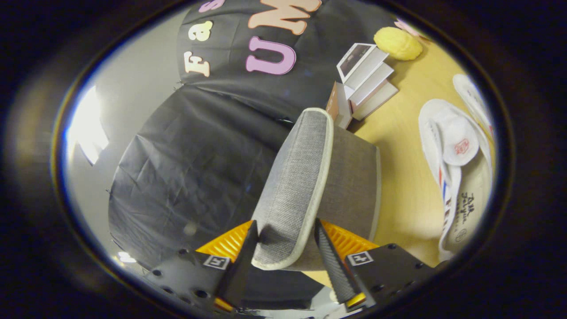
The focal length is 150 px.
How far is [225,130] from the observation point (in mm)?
941

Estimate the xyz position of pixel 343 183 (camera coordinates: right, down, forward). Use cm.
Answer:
(8.2, 3.1, 19.8)

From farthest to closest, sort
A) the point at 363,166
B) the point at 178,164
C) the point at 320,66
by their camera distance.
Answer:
the point at 178,164, the point at 320,66, the point at 363,166

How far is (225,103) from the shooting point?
3.298 feet

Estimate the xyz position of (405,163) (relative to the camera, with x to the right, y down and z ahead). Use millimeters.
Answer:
(205, -3, 190)

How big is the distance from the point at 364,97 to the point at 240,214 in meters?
0.869

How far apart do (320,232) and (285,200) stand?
0.050 meters

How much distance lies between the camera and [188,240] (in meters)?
0.625

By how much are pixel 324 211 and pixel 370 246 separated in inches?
3.83

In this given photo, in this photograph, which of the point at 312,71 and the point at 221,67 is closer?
the point at 312,71

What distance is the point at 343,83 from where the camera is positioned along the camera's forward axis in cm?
29.5

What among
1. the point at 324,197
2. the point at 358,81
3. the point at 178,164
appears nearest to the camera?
the point at 324,197

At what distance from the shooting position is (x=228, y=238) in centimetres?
9.8

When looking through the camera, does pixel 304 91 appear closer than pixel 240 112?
Yes

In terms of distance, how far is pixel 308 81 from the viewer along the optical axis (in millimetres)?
775

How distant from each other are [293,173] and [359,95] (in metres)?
0.332

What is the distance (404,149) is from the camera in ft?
0.662

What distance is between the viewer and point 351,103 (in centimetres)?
37.4

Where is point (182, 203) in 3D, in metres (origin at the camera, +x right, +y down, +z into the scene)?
(-0.650, 0.273, 0.704)

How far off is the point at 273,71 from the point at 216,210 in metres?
1.073

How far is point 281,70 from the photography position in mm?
750

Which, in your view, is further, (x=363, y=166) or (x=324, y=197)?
(x=363, y=166)

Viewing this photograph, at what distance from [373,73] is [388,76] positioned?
0.140 feet
